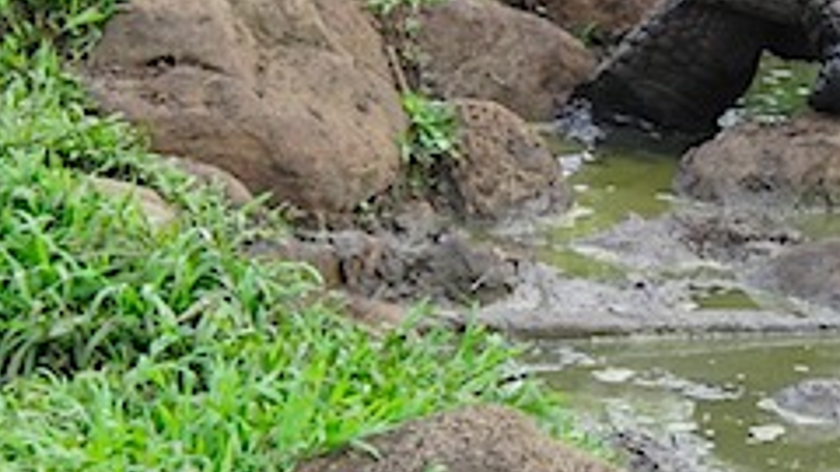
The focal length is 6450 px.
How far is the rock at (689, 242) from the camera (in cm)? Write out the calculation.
Edges: (576, 246), (802, 234)
True size ≈ 39.5 cm
Apparent size = sqrt((802 - 576)^2 + (246 - 234)^2) = 226 px
Depth = focal length * true size / apparent size = 6450 * 39.5 / 226 = 1127.3 cm
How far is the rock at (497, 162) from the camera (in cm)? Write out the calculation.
Edges: (439, 189), (570, 190)
True size ≈ 23.4 cm
Apparent size = sqrt((570 - 439)^2 + (190 - 189)^2) = 131 px
Depth = focal length * true size / apparent size = 6450 * 23.4 / 131 = 1152.1 cm
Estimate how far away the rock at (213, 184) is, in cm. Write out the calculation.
Edges: (173, 155), (250, 206)
True size ≈ 14.5 cm
Apparent size = sqrt((250 - 173)^2 + (206 - 155)^2) = 92 px
Depth = focal length * true size / apparent size = 6450 * 14.5 / 92 = 1016.6 cm
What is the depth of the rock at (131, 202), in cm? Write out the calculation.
Edges: (90, 175), (171, 228)
True size ≈ 14.2 cm
Apparent size = sqrt((171 - 90)^2 + (228 - 175)^2) = 97 px
Depth = focal length * true size / apparent size = 6450 * 14.2 / 97 = 944.2 cm
